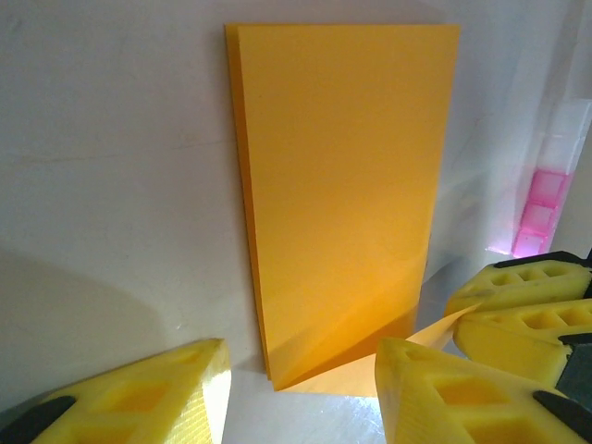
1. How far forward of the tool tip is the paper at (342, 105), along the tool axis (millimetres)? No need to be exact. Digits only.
36
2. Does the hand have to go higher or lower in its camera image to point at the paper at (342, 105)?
up
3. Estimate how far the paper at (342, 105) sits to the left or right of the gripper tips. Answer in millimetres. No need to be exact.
right 11
